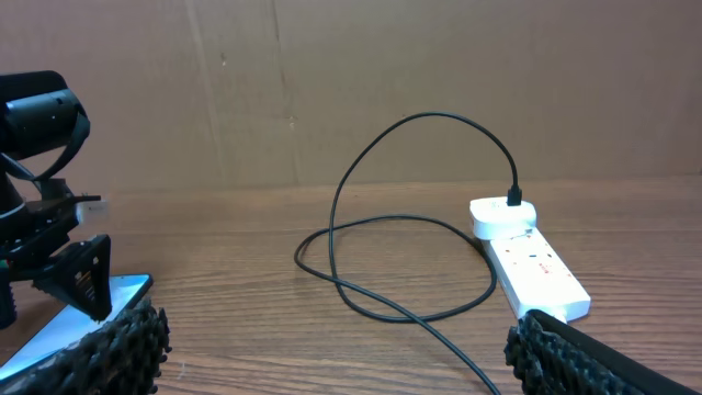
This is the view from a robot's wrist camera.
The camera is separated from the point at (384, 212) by fifty-four centimetres.
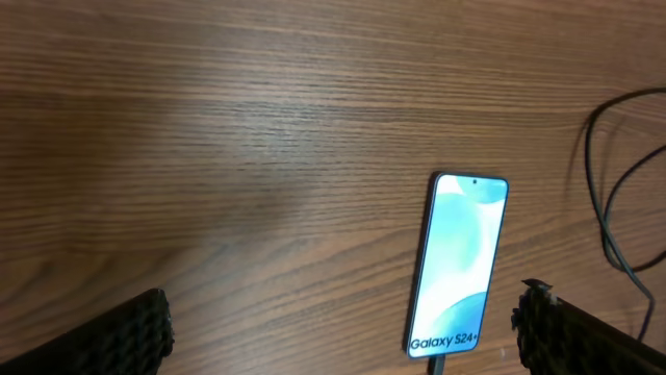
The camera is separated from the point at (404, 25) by twenty-four centimetres.
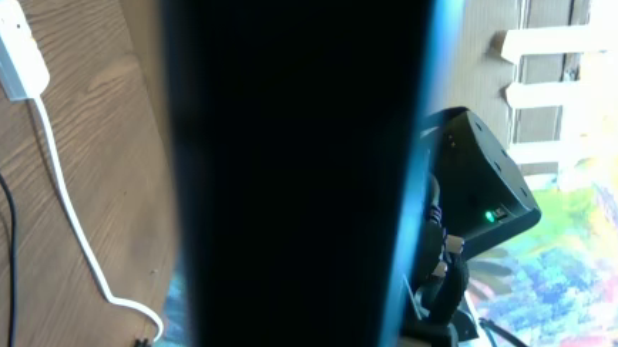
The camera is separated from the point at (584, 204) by one hundred fifteen centimetres.
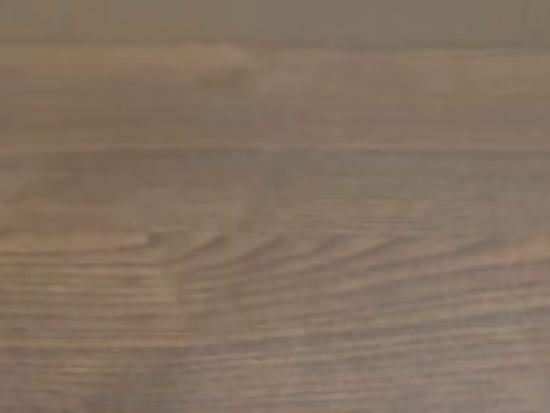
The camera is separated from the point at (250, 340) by thirty-five centimetres.
